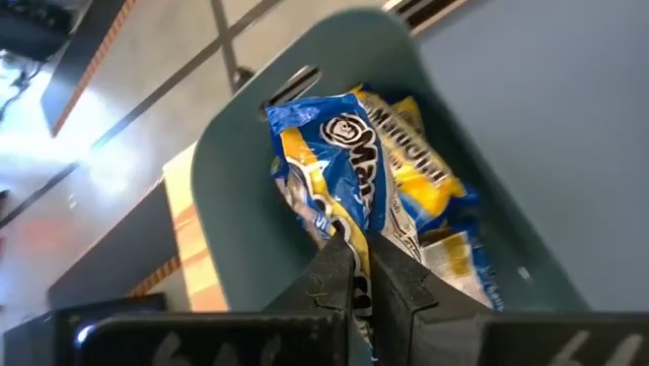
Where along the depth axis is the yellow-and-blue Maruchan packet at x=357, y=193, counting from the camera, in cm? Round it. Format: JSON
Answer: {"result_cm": 10}
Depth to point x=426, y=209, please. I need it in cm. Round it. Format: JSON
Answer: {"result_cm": 22}
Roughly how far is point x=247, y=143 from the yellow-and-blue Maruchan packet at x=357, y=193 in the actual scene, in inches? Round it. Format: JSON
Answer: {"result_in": 8}
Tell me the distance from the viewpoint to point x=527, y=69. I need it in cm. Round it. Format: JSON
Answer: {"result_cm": 26}
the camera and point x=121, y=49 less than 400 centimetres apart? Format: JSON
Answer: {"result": true}
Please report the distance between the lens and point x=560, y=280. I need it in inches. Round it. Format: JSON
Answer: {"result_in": 9}
